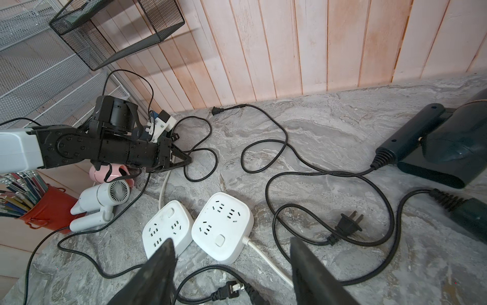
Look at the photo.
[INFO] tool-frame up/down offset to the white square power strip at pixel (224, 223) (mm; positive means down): 157
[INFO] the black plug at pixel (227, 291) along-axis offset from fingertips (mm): 75
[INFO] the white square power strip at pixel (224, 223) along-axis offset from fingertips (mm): 156
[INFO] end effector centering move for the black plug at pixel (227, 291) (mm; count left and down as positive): 10, 197
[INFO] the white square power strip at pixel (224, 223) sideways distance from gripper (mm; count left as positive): 19
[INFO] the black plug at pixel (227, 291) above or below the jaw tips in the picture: below
